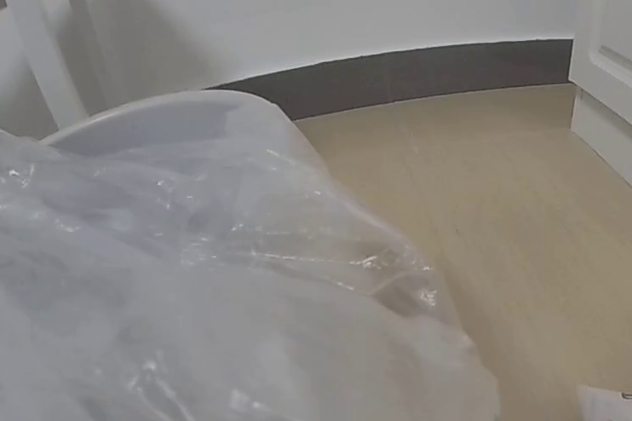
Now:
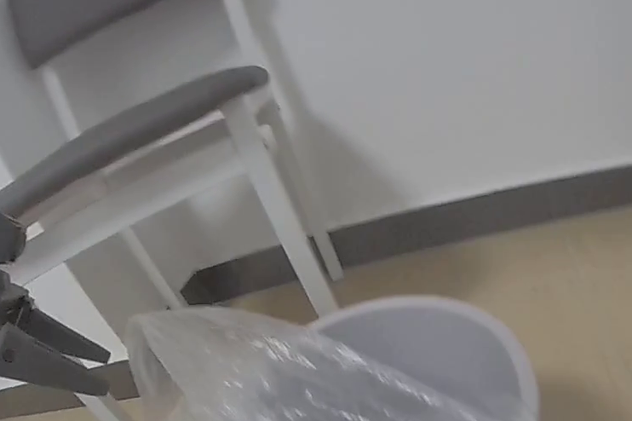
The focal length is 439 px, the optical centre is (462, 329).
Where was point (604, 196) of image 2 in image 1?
[444, 77]
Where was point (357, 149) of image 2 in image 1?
[164, 12]
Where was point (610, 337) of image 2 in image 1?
[441, 208]
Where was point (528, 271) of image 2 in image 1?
[354, 148]
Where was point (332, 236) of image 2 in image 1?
hidden
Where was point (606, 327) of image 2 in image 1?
[437, 198]
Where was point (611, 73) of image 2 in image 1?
out of view
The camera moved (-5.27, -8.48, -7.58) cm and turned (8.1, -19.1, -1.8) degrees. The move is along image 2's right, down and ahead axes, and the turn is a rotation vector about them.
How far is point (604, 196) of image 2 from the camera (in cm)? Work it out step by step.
Match in image 1: (444, 77)
Lens distortion: too large to triangulate
Depth by eye ≈ 85.6 cm
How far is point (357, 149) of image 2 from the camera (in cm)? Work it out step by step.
Match in image 1: (164, 12)
Lens distortion: too large to triangulate
Depth by eye ≈ 77.4 cm
